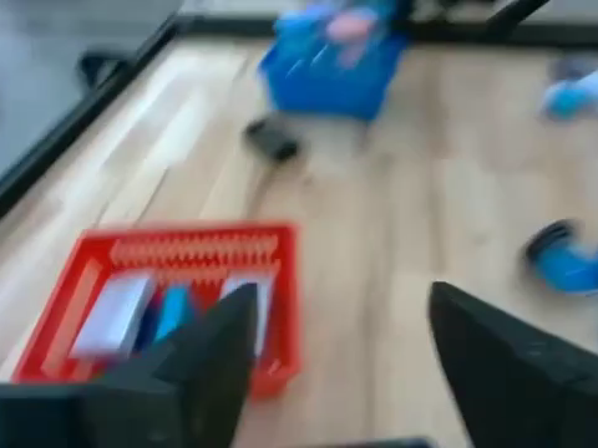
[INFO] the surface at (261, 276) or the surface at (294, 98) nearer camera: The surface at (261, 276).
[INFO] shallower of the surface at (47, 118) and the surface at (80, 47): The surface at (47, 118).
[INFO] the surface at (303, 372) depth value: 0.26 m.
[INFO] the surface at (3, 34) depth: 2.92 m.
[INFO] direct distance the surface at (23, 375)–the surface at (261, 276): 0.15 m.
[INFO] Distance (the surface at (294, 98), the surface at (80, 47)): 2.87 m.
[INFO] viewer distance to the surface at (23, 375): 0.21 m.
